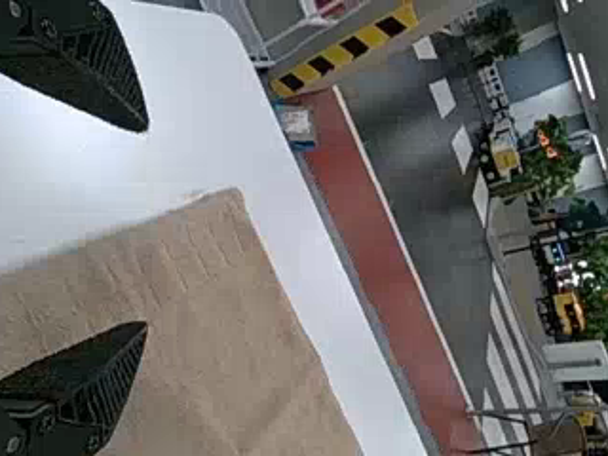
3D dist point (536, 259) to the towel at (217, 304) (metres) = 9.6
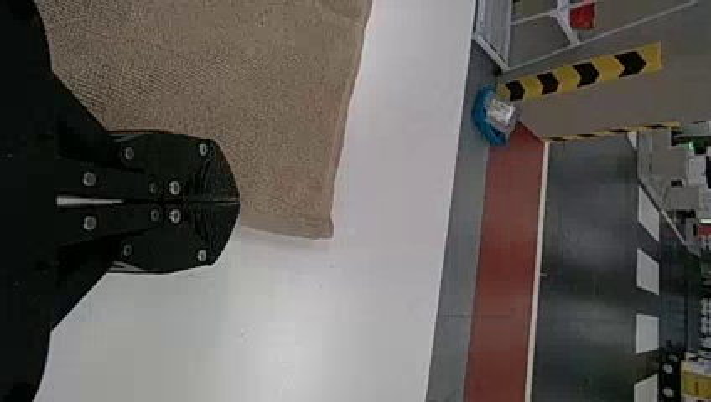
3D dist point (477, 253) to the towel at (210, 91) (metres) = 2.0
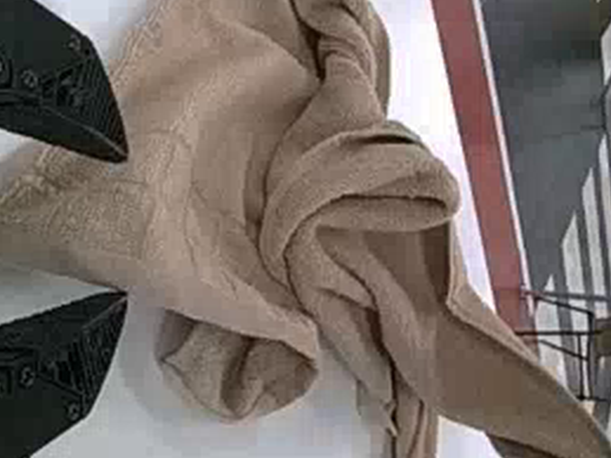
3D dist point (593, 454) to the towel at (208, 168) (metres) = 0.3
